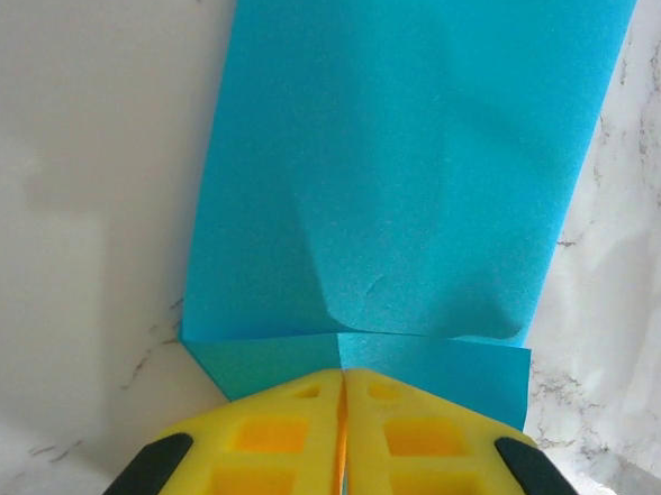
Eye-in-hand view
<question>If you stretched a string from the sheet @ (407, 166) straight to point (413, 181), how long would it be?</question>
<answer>0.3 cm.</answer>
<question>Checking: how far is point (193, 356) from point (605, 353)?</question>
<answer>15.9 cm.</answer>
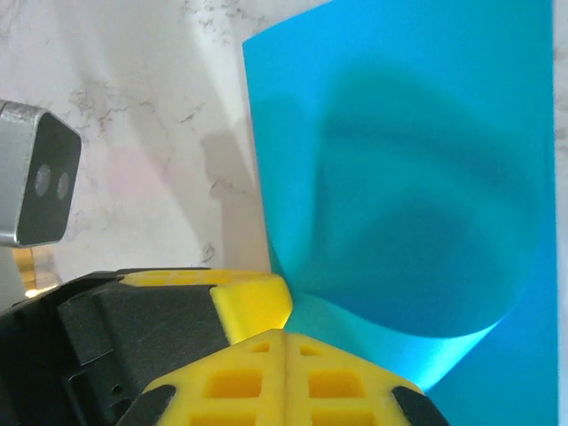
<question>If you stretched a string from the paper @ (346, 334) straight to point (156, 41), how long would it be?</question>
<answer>18.1 cm.</answer>
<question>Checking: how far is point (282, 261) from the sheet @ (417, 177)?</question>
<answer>6.5 cm.</answer>
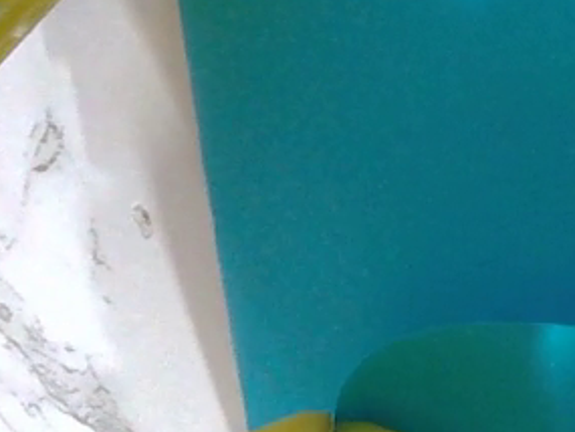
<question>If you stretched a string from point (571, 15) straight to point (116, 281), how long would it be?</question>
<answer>8.7 cm.</answer>
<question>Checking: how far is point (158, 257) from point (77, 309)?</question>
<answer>2.9 cm.</answer>
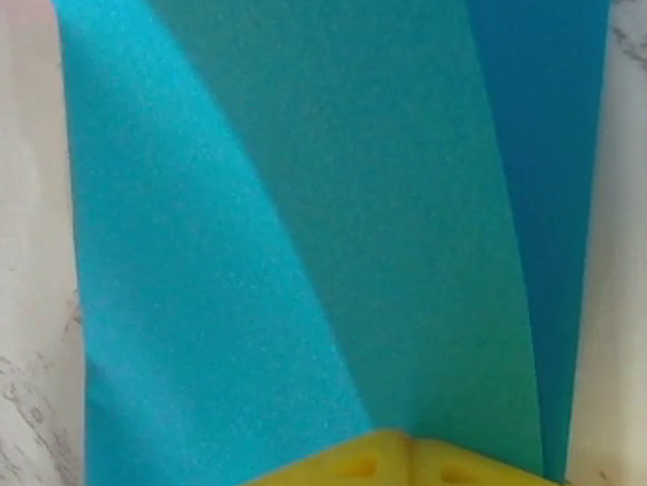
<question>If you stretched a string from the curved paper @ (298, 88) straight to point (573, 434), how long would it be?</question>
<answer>5.1 cm.</answer>
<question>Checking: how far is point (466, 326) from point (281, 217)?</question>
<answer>3.1 cm.</answer>
